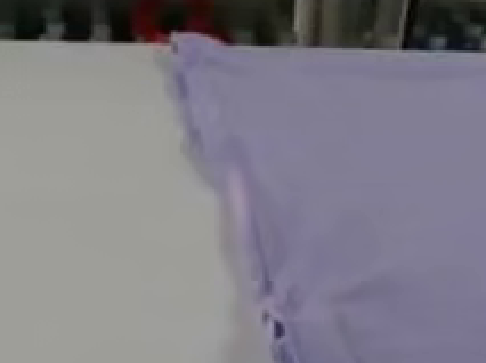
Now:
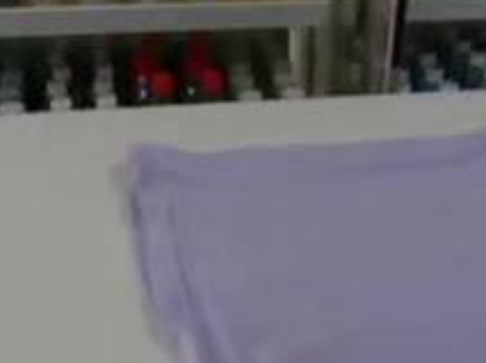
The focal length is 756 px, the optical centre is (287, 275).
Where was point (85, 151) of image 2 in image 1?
[79, 83]
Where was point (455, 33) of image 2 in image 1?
[468, 14]
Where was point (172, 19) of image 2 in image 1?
out of view
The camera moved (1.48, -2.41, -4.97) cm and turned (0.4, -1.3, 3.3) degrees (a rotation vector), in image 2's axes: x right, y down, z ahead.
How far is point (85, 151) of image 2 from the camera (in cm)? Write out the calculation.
Match in image 1: (79, 83)
Lens distortion: small
Corrected for the turn = (79, 83) rotated by (-0.4, 1.3, -3.3) degrees = (87, 101)
Shift in y = 101 − 151 = -50 px
Pixels from centre = 101 − 275 = -174 px
Depth = (focal length × move down − pixels from centre × move ahead) ÷ shift = (756 × (-2.41) − (-174) × (-4.97)) ÷ (-50) = (-1821.96 − 864.78) ÷ (-50) = -2686.74 ÷ (-50) = 53.7 cm
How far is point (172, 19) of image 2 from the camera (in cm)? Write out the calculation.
Match in image 1: out of view, so can't triangulate
Estimated depth ≈ 106.9 cm
